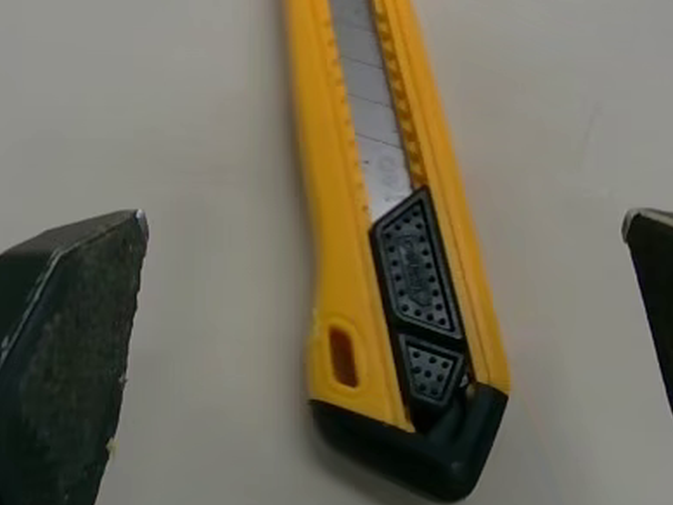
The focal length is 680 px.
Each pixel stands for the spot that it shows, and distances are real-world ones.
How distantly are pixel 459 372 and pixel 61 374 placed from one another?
75 mm

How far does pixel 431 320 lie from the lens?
0.129 meters

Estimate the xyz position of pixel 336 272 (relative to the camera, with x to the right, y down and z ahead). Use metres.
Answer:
(0.000, 0.004, 0.135)

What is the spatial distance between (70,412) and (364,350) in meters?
0.066

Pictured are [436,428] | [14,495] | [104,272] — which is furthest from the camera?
[436,428]

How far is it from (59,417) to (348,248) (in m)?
0.077

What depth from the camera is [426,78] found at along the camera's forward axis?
0.508 feet

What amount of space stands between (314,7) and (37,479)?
0.131 metres

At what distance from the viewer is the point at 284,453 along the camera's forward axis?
0.413 feet

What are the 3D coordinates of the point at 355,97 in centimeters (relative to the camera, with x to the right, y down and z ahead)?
(0.4, -3.5, 15.5)

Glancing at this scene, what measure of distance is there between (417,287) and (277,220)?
1.40 inches

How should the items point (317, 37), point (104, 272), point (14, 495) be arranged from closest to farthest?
point (14, 495) < point (104, 272) < point (317, 37)

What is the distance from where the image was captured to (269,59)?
170mm

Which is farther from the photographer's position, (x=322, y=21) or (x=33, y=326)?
(x=322, y=21)

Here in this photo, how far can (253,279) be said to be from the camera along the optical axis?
0.464 ft

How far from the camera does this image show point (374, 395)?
0.124m

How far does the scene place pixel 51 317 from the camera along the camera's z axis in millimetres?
67

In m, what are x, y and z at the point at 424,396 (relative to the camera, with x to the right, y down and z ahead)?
(0.016, 0.026, 0.122)

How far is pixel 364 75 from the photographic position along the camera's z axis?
159 mm

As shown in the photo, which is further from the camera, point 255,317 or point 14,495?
point 255,317

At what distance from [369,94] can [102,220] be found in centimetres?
8.1

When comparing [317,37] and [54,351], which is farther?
[317,37]

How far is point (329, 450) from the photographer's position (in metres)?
0.126
